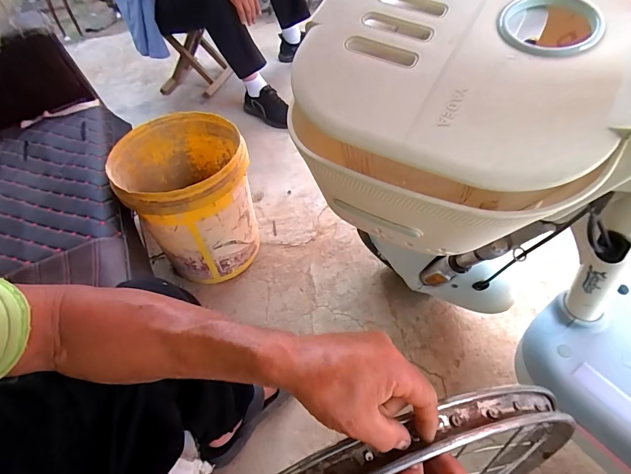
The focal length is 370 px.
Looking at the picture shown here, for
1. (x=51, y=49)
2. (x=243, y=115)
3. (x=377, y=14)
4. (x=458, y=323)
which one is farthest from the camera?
(x=243, y=115)

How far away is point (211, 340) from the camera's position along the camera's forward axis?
310 millimetres

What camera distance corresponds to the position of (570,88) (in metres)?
0.320

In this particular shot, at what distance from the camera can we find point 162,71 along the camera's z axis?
6.305 feet

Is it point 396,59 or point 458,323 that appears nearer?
point 396,59

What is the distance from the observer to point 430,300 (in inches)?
37.53

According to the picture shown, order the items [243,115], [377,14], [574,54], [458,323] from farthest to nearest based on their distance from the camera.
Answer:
[243,115], [458,323], [377,14], [574,54]

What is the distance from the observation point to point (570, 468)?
700 millimetres

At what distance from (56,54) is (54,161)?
34.7 cm

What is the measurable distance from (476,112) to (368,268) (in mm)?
739

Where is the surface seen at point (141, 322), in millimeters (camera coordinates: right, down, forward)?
(-154, 76, 324)

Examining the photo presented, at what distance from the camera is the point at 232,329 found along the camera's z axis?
12.60 inches

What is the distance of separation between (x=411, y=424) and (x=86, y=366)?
0.292 m

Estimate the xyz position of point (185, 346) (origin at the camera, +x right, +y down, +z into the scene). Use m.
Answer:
(-0.111, 0.094, 0.314)

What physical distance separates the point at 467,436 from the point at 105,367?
0.322 metres

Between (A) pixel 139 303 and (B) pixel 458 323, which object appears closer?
(A) pixel 139 303

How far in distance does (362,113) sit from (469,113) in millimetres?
94

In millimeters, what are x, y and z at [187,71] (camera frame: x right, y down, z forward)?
(-593, -765, 1707)

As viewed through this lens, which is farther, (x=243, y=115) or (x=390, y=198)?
(x=243, y=115)

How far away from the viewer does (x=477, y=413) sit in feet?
1.127

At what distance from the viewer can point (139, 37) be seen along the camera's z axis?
55.70 inches

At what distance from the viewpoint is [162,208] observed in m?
0.773

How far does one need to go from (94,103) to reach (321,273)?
83.9 cm
